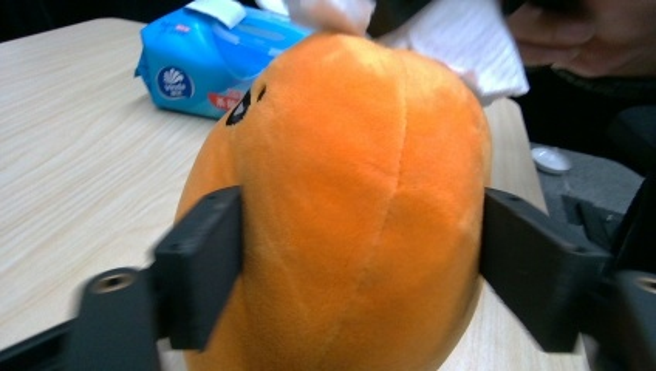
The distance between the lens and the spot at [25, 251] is 18.1 centimetres.
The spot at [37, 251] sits 18.2 centimetres from the camera.
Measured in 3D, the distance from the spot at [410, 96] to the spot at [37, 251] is 21.4 centimetres.
